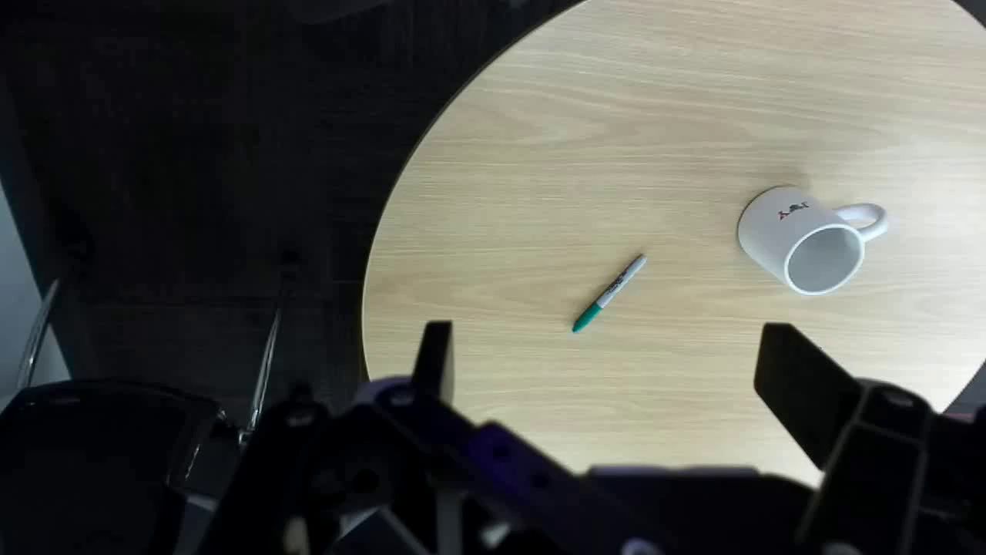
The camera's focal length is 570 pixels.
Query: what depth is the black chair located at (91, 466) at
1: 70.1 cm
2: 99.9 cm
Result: 2
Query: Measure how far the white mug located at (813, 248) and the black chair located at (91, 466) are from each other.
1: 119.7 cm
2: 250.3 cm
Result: 1
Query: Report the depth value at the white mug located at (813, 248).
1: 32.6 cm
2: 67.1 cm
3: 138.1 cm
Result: 2
